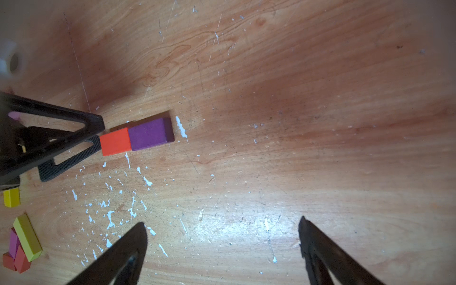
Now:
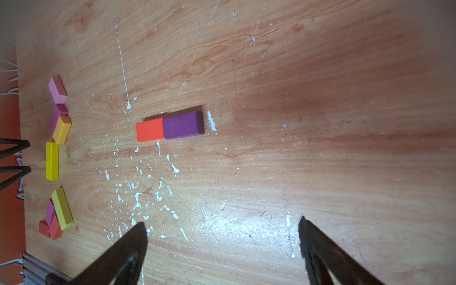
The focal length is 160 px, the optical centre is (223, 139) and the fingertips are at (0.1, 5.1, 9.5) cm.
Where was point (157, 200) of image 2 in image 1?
[132, 217]
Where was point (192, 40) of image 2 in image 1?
[153, 40]
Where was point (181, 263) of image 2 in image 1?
[163, 281]
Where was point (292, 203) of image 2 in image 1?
[269, 206]
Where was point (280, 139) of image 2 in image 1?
[252, 141]
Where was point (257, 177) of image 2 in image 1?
[232, 182]
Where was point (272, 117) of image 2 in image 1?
[242, 118]
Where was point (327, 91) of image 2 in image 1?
[294, 87]
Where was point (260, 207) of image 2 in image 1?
[238, 214]
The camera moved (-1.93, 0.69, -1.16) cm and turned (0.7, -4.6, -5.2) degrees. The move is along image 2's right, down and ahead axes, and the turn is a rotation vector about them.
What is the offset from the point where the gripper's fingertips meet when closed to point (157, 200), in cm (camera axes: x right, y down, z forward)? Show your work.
Match in image 1: (132, 217)
Lens distortion: small
With the camera's turn undone = (132, 217) rotated by (-0.7, 4.6, 5.2) degrees = (141, 208)
Disparity in x = 141 - 157 = -16 px
Pixels from centre = 141 - 223 = -82 px
Depth = (focal length × move right - pixels from centre × move ahead) / disparity = (160 × (-1.93) - (-82) × (-1.16)) / (-16) = (-308.8 - 95.12) / (-16) = -403.92 / (-16) = 25.2 cm
Right of the camera ≈ -10.4 cm
Down from the camera ≈ 9.1 cm
From the fingertips = (right, down, depth) - fingertips = (-10.4, 9.1, 25.2) - (0.1, 5.1, 9.5) = (-10.5, 4.0, 15.7) cm
Would closing now pinch that exact spot? no
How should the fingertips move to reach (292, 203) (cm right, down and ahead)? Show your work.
Match in image 1: (269, 206)
Lens distortion: small
With the camera's turn undone = (269, 206) rotated by (-0.7, 4.6, 5.2) degrees = (277, 215)
Disparity in x = 277 - 292 = -15 px
Pixels from centre = 277 - 223 = 54 px
Depth = (focal length × move right - pixels from centre × move ahead) / disparity = (160 × (-1.93) - 54 × (-1.16)) / (-15) = (-308.8 - (-62.64)) / (-15) = -246.16 / (-15) = 16.4 cm
Right of the camera ≈ 7.1 cm
Down from the camera ≈ 6.1 cm
From the fingertips = (right, down, depth) - fingertips = (7.1, 6.1, 16.4) - (0.1, 5.1, 9.5) = (7.0, 1.0, 6.9) cm
Would closing now pinch that exact spot? no
